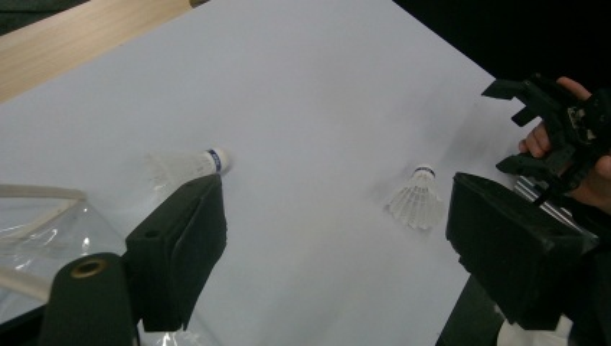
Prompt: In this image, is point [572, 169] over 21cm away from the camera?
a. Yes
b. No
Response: a

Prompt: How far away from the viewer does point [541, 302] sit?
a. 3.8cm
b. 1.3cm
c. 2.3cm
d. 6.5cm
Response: d

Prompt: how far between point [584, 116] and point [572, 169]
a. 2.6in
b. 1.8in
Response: a

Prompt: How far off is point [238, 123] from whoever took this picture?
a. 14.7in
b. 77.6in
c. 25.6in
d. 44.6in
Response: a

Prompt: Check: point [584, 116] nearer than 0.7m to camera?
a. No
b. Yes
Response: b

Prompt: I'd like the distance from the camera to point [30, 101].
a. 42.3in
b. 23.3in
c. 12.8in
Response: c

